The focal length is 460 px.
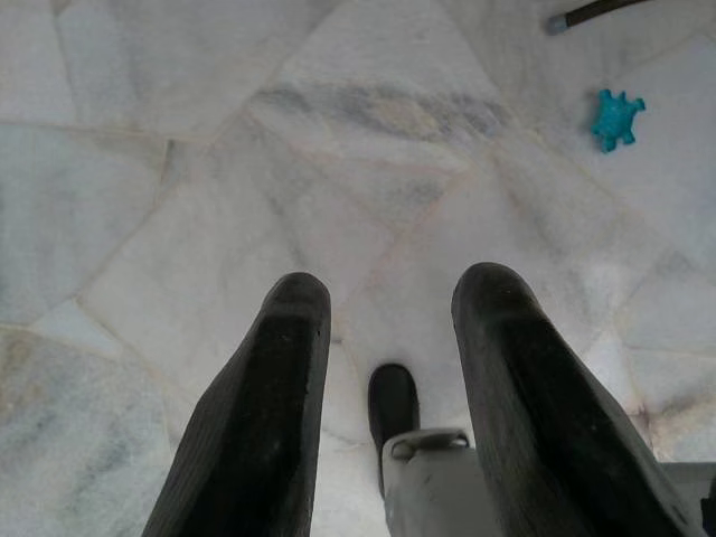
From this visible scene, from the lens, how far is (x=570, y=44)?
2.272ft

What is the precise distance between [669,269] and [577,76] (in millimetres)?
321

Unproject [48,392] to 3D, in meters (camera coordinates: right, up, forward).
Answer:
(-0.464, -0.177, 0.665)

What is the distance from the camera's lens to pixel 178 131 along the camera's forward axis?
693 millimetres

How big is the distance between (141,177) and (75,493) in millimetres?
473

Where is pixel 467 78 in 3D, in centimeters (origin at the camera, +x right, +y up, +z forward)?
(15.9, 29.5, 69.1)

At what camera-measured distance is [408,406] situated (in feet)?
2.050

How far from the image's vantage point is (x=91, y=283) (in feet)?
2.220

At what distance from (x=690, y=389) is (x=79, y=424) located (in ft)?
2.932

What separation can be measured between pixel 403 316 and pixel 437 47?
1.364 ft

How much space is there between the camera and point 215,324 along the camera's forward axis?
669 millimetres

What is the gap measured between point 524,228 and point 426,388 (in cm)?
27.6

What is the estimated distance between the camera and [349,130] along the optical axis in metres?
0.688

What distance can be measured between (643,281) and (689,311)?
0.261ft

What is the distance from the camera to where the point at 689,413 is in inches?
25.91

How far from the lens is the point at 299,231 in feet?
2.223

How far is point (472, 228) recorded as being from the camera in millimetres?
674

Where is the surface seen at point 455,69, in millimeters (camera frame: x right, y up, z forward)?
(142, 309, 692)
